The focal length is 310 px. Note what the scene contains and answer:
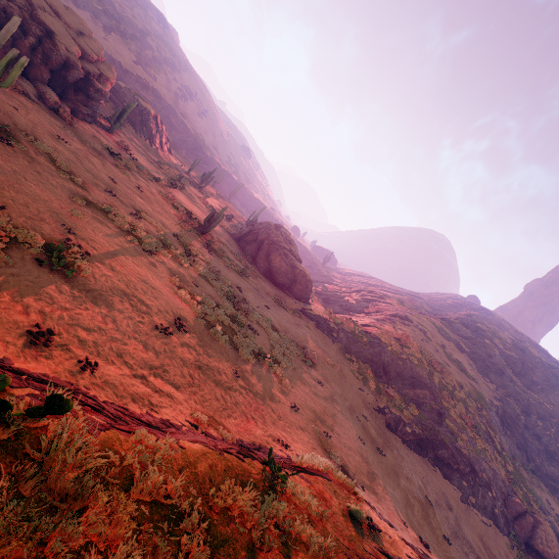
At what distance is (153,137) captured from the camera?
39.3 metres

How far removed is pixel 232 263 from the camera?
2604 cm

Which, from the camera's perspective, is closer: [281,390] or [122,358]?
[122,358]

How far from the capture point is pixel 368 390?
82.0 feet

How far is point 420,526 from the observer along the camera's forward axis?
15.1 m

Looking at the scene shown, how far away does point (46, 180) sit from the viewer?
41.8 ft

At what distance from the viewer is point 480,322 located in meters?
61.6

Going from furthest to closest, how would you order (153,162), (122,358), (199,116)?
(199,116), (153,162), (122,358)

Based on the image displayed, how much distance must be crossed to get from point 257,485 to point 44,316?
252 inches

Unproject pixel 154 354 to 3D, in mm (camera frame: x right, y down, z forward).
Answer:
(-3799, 2288, 9672)

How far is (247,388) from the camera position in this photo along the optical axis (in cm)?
1248

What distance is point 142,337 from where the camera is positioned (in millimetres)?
9869

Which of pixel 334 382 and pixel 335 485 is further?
pixel 334 382

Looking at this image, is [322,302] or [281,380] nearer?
[281,380]

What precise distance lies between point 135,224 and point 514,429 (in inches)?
1996

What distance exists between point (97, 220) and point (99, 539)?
1320 centimetres

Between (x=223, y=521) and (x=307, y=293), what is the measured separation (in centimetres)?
2973

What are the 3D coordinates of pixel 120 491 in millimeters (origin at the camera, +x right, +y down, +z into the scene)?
(-1604, 2153, 3247)

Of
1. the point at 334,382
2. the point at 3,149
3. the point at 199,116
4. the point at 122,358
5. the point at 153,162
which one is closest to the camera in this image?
the point at 122,358

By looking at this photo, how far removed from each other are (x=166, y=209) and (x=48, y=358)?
17.9 metres

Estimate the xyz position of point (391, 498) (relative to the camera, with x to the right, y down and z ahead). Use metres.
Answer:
(5.35, 10.48, 14.91)

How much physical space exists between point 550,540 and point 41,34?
51.8 meters

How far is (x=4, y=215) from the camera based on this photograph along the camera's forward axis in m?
9.29
